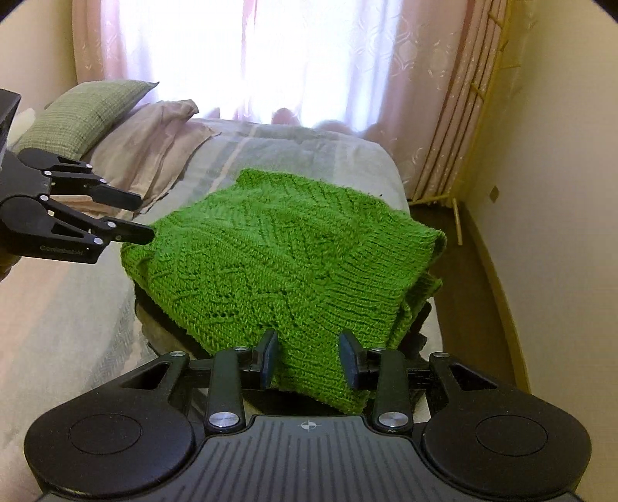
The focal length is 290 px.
The bed near (70, 309) is at a depth of 42.2 cm.
The Euclidean distance from the bed near (70, 309) to the pink pillow near (155, 147) measures 47.2 cm.
The z-distance from the camera to the yellow rack near (457, 219) is 161.9 cm.
As for pixel (408, 122) and the pink pillow near (155, 147), the farther away is pixel (408, 122).
Pixel (503, 141) appears at a camera distance of 126.0 cm.
Pixel (277, 64) and the yellow rack near (457, 219) are 138.3 cm apart.
The distance from the camera to pixel (411, 172) is 159.5 cm.
